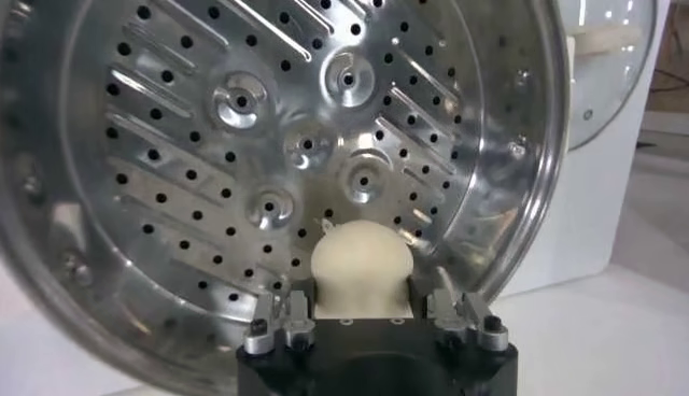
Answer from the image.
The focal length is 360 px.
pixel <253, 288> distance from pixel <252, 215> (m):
0.06
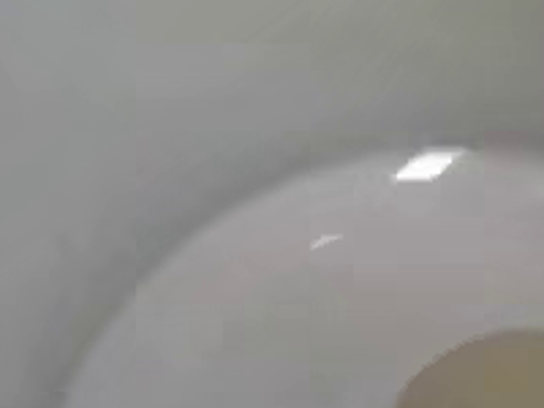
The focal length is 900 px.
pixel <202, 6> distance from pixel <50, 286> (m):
0.12
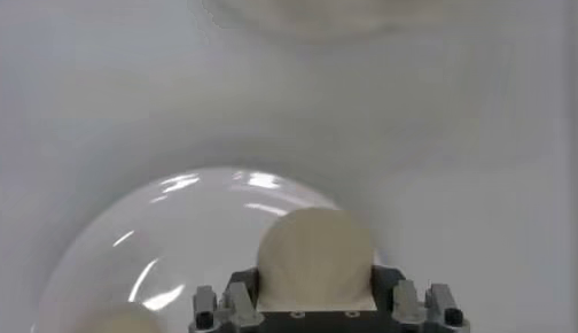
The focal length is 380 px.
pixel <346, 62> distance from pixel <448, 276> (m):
0.23
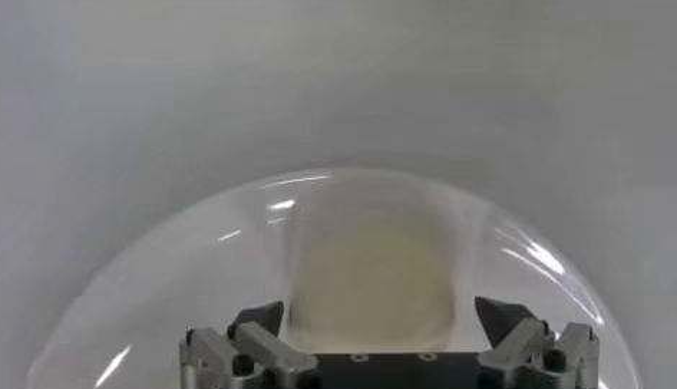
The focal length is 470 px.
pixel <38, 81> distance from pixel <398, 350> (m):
0.22
